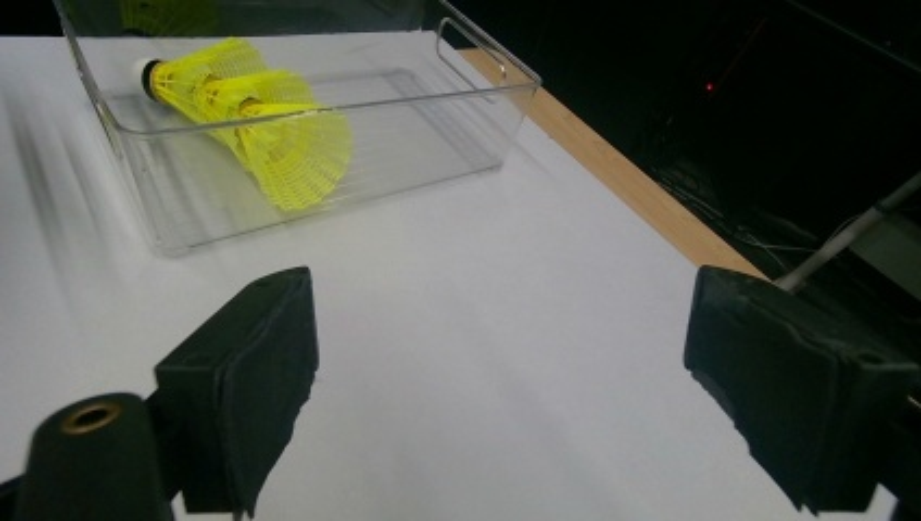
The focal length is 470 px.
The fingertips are 5.2 inches off the work surface.
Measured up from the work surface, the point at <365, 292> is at 0.0 inches.
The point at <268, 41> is 0.8 inches above the work surface.
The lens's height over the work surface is 8.5 inches.
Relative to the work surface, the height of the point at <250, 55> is 2.1 inches.
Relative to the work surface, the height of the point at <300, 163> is 1.7 inches.
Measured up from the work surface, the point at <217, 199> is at 1.2 inches.
